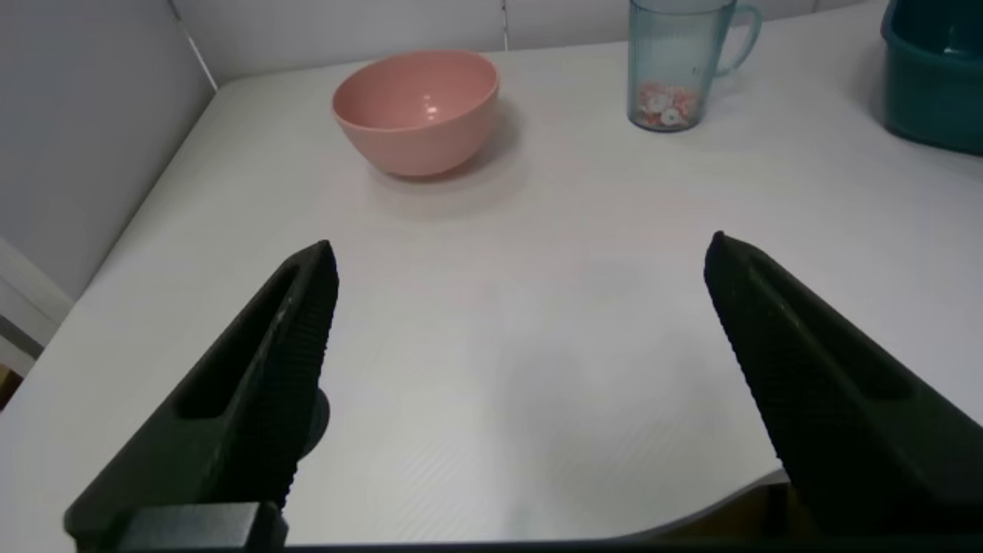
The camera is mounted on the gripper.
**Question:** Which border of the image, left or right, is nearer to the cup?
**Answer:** Right

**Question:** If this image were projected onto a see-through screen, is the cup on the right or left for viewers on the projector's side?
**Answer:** Right

